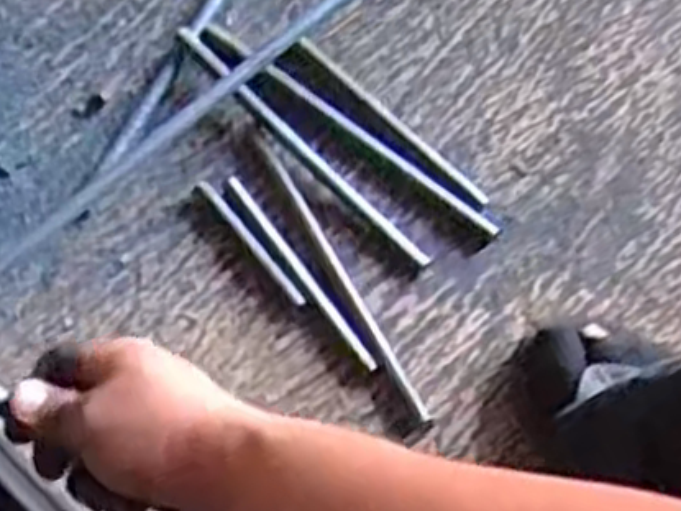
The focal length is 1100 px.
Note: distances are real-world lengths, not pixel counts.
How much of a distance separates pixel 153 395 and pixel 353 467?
105 millimetres

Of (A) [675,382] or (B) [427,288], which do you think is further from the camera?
(B) [427,288]

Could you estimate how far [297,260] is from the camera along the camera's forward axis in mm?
728

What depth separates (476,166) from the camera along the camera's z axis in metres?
0.768

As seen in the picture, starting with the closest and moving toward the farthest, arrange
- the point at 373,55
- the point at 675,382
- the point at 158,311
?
the point at 675,382 → the point at 158,311 → the point at 373,55

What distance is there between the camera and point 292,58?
774 mm

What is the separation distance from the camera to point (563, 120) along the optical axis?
78.1cm

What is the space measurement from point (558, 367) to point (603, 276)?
0.091 metres

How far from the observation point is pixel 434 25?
0.806 meters

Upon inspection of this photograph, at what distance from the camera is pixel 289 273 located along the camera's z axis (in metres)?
0.722

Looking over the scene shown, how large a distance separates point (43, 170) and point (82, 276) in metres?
0.084

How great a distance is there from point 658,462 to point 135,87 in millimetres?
466

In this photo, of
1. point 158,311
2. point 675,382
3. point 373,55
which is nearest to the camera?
point 675,382

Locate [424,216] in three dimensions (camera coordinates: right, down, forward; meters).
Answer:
(0.057, -0.027, 0.750)

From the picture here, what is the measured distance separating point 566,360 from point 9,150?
0.403 meters

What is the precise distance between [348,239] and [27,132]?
0.238 meters

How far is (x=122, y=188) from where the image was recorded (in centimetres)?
75.1

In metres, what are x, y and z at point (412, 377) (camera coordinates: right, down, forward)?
(0.046, 0.078, 0.704)

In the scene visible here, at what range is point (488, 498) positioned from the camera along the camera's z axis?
0.333 meters

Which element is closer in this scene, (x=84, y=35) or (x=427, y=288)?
(x=427, y=288)

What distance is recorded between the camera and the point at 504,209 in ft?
2.473

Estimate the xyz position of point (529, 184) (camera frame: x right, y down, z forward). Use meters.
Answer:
(0.130, -0.049, 0.761)
